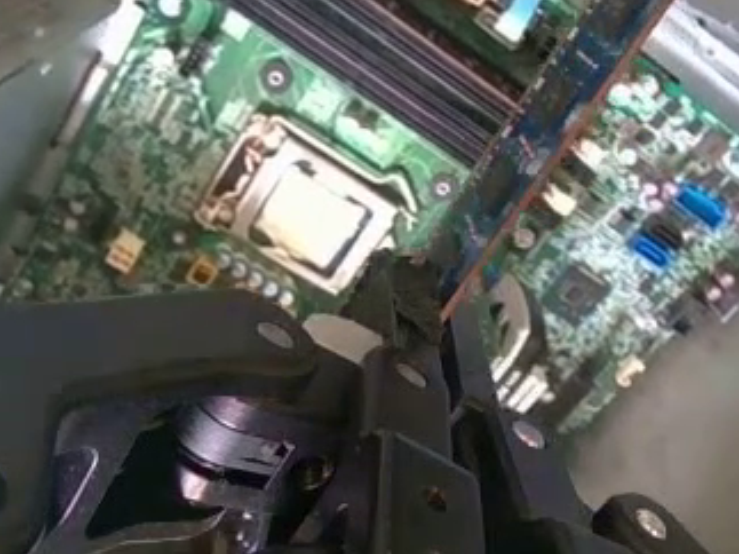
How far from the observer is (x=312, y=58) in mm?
329

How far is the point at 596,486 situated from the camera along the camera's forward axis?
0.377 m

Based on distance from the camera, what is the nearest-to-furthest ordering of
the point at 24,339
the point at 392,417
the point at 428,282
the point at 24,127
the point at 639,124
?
the point at 24,339
the point at 392,417
the point at 428,282
the point at 24,127
the point at 639,124

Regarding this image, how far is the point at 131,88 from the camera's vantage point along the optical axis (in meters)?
0.341

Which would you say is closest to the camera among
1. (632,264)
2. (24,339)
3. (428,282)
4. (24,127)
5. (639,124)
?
(24,339)

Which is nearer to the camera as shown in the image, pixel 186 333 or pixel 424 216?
pixel 186 333

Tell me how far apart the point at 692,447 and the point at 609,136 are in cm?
12.2

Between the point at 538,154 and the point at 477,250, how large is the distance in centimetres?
1.8

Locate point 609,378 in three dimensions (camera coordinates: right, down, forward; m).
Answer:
(0.105, 0.045, 0.390)

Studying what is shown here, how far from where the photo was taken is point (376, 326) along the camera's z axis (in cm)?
13.9

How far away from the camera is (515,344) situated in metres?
0.309

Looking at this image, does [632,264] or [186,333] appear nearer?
[186,333]

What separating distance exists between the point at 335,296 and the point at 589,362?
0.371 ft

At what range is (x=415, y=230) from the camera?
362mm

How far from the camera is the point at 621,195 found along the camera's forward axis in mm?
356

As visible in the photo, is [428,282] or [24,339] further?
[428,282]

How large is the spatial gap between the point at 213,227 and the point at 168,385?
10.65 inches

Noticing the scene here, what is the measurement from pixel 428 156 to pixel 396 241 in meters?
0.036

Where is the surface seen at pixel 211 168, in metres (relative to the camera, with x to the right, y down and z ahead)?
(-0.060, -0.041, 0.354)

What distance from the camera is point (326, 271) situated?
1.200 ft

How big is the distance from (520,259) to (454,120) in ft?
0.216

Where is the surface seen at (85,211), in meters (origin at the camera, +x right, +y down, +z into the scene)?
(-0.111, -0.025, 0.361)

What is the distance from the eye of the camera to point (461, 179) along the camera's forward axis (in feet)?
1.162
